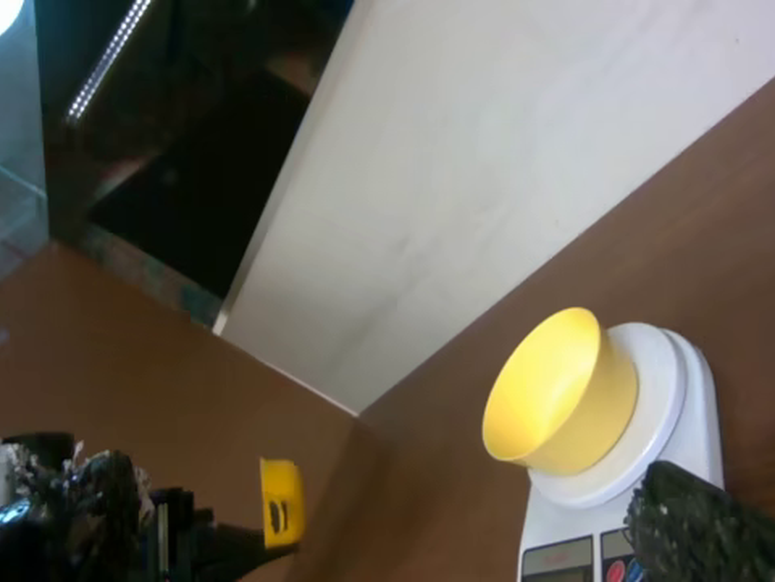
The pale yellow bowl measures 10.7cm across.
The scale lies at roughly 32.7cm from the camera.
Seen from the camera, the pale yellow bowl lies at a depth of 30.7cm.
